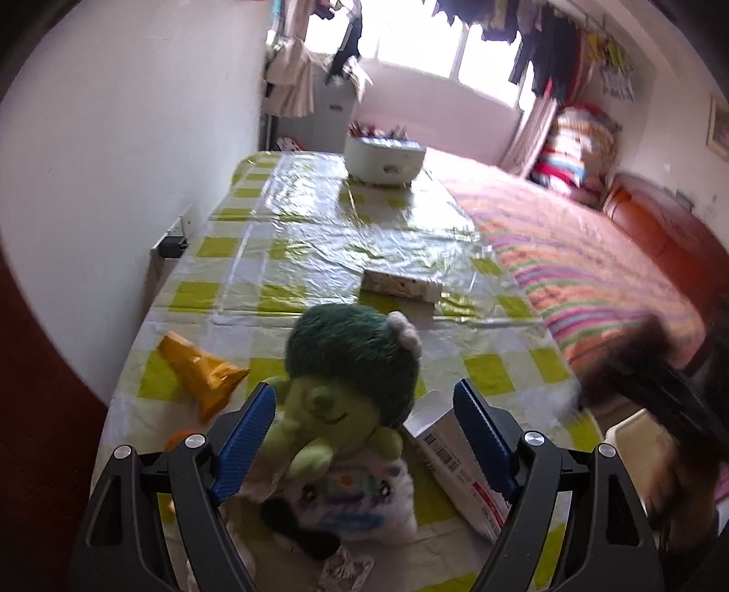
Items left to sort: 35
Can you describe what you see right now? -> A long table with a checkered cover holds a plush toy, a crumpled wrapper and some boxes, beside a striped bed and below clothes hanging near a bright window.
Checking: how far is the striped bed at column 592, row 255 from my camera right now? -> 70.7 cm
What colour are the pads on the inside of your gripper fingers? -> Blue
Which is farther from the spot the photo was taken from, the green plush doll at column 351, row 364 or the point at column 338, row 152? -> The point at column 338, row 152
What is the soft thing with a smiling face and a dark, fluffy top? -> A plush toy
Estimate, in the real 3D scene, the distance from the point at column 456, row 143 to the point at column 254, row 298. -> 278.2 cm
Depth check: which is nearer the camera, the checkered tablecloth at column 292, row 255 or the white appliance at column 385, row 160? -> The checkered tablecloth
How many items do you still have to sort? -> I still have 35 items left to sort.
